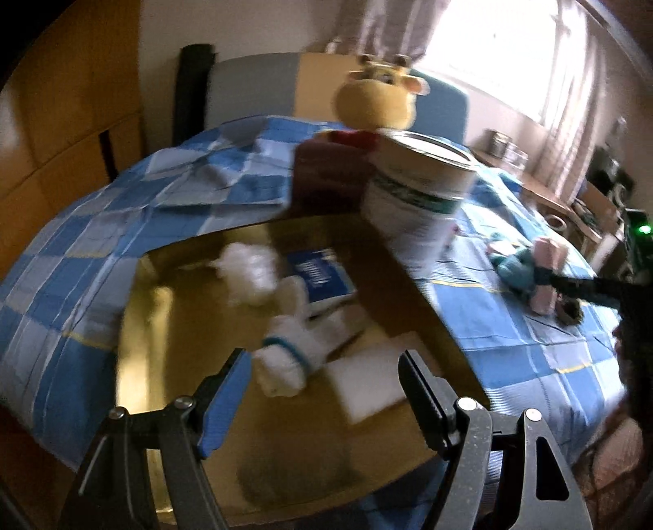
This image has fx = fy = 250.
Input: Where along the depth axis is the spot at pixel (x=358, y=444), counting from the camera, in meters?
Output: Around 0.174 m.
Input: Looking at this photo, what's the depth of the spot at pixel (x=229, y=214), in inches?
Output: Maybe 15.0 in.
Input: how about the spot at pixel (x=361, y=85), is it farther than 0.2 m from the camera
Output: Yep
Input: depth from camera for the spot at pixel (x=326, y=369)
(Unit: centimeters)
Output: That's 20.5 cm.
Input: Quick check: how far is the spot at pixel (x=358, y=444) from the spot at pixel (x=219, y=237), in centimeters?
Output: It's about 26.1 cm.
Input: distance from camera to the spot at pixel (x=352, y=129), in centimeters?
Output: Roughly 30.5 cm.
